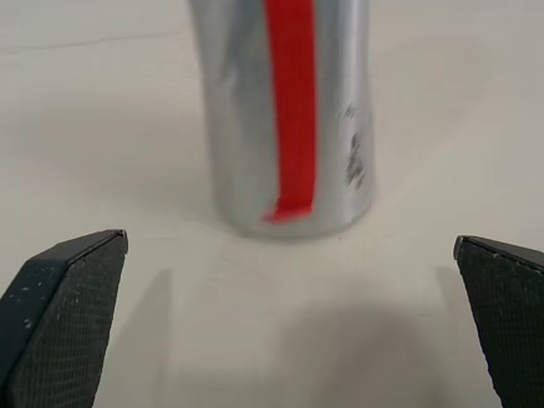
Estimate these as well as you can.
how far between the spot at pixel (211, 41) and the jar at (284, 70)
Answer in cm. 2.0 cm
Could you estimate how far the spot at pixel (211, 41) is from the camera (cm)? 11.8 cm
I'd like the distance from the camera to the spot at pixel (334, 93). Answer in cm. 11.8 cm
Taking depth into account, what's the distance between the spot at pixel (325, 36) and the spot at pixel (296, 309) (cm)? 6.4 cm
